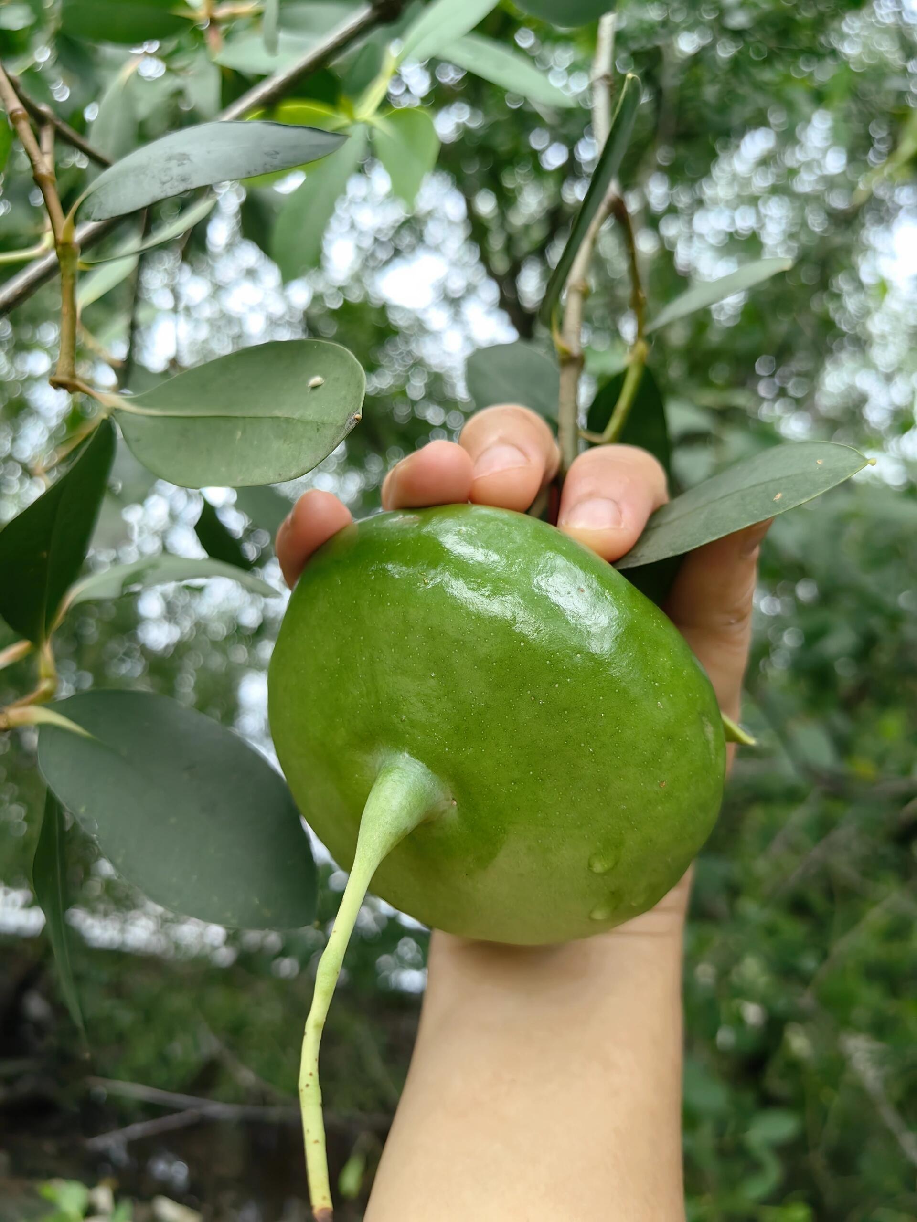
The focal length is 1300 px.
camera depth of the green leaf at pixel (182,809) (centimeters):
27.7
spatial distance the green fruit at pixel (496,721) to point (375,721) (centimeters):
2.3
the green fruit at pixel (496,721) vs point (133,784) closest:
green fruit at pixel (496,721)
point (529,673) range from camera (centimeters):
24.3
point (271,400) camera distance (centimeters):
24.9
point (375,721) camera range (centimeters):
24.5
Euclidean distance point (529,673) to the green leaf at pixel (182,809) (centimeters):
8.6
